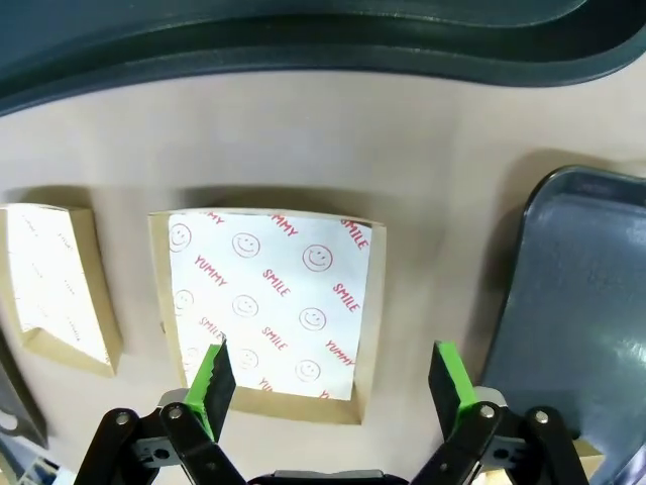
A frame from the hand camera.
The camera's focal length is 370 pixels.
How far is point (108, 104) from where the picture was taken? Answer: 199mm
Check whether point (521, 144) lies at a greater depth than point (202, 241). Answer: no
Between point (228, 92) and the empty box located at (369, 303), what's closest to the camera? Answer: point (228, 92)
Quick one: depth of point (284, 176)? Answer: 205mm
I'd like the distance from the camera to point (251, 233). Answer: 216mm
